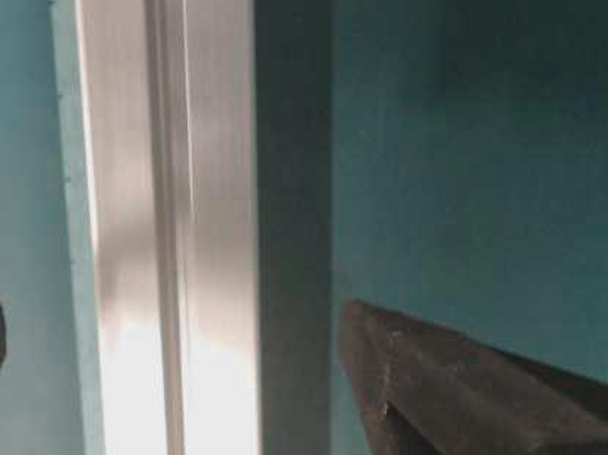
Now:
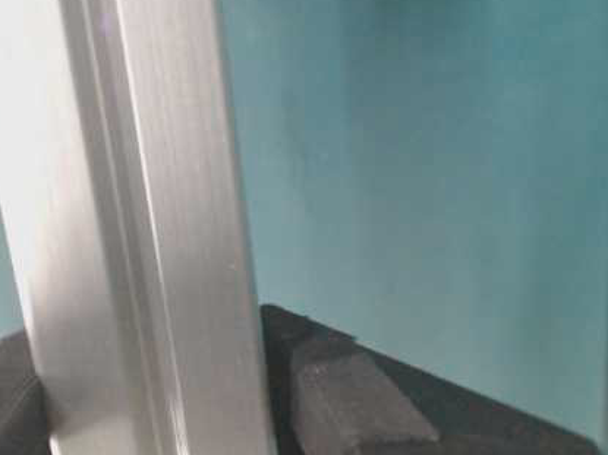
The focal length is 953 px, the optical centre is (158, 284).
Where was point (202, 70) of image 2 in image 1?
moved
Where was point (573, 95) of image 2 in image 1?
out of view
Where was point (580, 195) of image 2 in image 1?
out of view
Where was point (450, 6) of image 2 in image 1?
out of view
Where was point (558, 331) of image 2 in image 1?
out of view
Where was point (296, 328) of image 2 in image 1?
on the gripper
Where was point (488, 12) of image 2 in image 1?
out of view
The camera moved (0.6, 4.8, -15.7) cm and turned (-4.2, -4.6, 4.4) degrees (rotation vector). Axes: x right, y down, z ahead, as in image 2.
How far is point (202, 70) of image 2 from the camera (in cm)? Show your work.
Same point in image 1: it moved, so can't triangulate
Depth by eye ≈ 10.9 cm
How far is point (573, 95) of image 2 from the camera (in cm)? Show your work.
Same point in image 1: out of view, so can't triangulate
Depth by eye ≈ 36.2 cm
